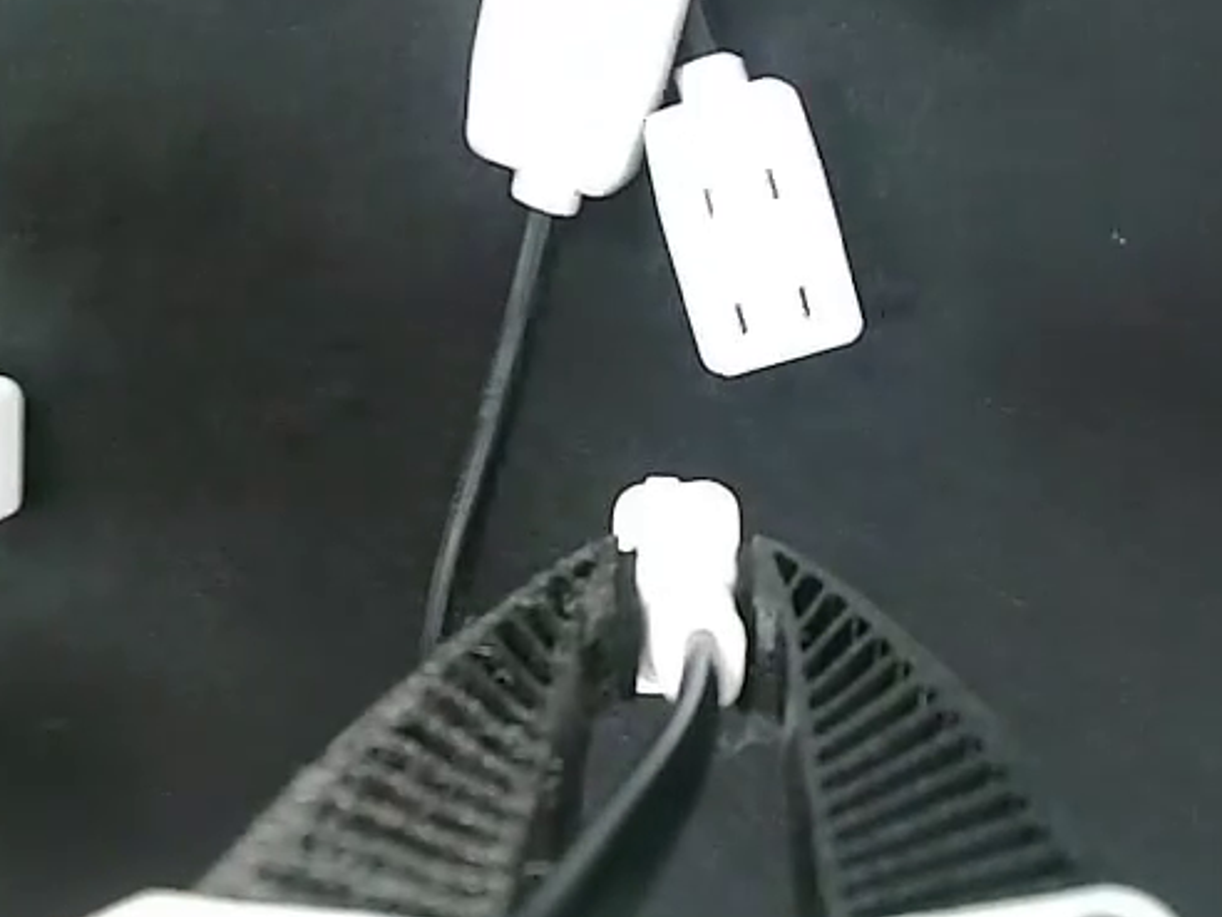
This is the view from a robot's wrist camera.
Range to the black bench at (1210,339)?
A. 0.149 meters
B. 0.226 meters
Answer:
B
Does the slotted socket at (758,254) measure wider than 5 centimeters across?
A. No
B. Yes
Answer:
A
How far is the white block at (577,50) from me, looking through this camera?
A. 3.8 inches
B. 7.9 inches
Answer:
B
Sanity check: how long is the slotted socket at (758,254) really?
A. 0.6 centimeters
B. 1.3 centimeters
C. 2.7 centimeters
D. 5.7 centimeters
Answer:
D
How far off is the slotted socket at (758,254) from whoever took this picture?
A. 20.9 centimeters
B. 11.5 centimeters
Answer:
A
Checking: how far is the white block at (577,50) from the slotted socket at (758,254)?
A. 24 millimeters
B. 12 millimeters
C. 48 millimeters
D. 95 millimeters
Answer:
C
